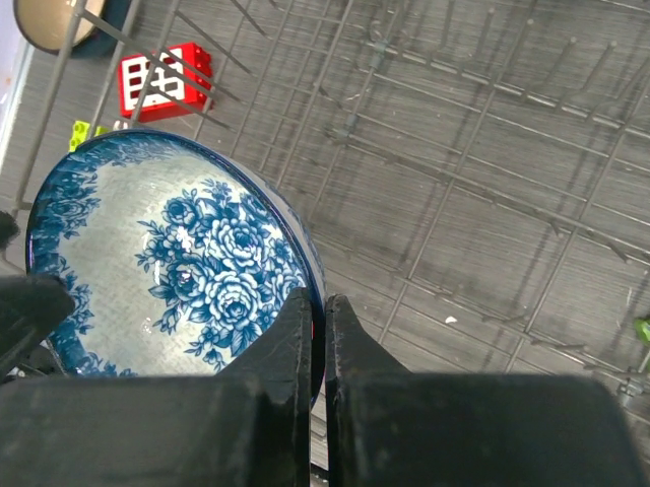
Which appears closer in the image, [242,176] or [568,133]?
[242,176]

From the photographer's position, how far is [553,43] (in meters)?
0.396

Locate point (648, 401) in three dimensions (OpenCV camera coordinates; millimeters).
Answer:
(279, 136, 369)

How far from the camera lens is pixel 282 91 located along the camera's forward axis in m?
0.468

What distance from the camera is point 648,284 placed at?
0.374m

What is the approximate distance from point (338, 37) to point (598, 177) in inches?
11.04

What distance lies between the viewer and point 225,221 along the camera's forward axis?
17.2 centimetres

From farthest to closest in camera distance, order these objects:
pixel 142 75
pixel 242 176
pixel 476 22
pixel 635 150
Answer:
pixel 142 75, pixel 476 22, pixel 635 150, pixel 242 176

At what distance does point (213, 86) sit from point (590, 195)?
39.3 centimetres

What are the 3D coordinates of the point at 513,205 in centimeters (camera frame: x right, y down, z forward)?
(17.4, -3.5, 40.3)

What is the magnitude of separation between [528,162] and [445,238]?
10.2 cm

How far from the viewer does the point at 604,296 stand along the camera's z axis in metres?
0.382

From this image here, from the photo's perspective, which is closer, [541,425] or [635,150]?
[541,425]

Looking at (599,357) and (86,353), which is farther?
(599,357)

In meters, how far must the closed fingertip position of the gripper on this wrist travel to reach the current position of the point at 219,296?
0.054

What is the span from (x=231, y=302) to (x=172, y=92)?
36.0cm

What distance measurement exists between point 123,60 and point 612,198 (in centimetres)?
51.2

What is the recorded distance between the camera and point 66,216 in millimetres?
160

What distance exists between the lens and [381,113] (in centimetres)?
43.8

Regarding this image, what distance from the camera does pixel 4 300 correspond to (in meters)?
0.117

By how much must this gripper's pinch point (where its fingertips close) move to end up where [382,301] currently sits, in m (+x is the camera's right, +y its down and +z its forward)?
(0.058, 0.038, 0.286)

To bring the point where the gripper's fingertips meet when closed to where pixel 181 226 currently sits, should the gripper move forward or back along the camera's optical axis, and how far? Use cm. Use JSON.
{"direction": "forward", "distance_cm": 2.7}

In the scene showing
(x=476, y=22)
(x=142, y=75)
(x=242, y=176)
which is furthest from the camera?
(x=142, y=75)

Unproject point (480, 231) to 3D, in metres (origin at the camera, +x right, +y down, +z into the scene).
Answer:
(0.147, -0.011, 0.411)

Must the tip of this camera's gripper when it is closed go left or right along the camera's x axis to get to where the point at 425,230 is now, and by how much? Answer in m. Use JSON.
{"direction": "right", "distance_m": 0.098}

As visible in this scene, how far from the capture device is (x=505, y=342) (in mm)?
404

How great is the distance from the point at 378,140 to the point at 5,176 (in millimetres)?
485
